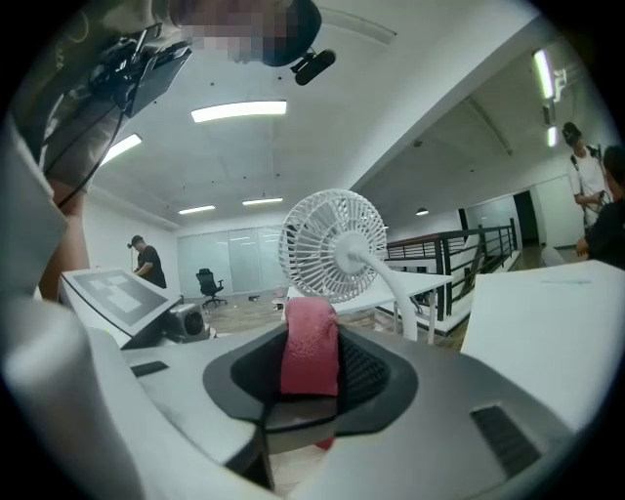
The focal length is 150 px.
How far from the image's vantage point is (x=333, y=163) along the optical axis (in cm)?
289.8

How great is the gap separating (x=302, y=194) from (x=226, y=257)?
365.5 cm

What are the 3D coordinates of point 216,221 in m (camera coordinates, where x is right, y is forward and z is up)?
(-3.525, 4.822, 0.974)

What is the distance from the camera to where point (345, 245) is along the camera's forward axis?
16.3 cm

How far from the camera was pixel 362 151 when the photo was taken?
190.7 cm

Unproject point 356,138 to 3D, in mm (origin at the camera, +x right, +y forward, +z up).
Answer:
(711, 1938, 1721)

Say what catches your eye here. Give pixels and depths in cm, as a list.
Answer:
- cloth (310, 348): 8.1 cm

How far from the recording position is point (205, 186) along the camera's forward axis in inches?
149.37

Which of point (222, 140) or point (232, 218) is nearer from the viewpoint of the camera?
point (222, 140)

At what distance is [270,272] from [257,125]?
171.45 inches

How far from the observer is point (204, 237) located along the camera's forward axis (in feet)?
15.417

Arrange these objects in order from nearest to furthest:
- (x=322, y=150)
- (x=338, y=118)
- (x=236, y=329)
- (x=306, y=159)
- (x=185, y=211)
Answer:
(x=236, y=329) → (x=338, y=118) → (x=322, y=150) → (x=306, y=159) → (x=185, y=211)

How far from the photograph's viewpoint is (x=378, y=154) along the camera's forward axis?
67.18 inches

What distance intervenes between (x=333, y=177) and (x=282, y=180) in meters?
2.252

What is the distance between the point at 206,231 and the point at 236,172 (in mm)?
2558

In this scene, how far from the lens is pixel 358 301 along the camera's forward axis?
49.3 centimetres

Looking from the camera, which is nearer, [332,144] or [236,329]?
[236,329]

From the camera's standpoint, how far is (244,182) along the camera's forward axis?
427.9 centimetres
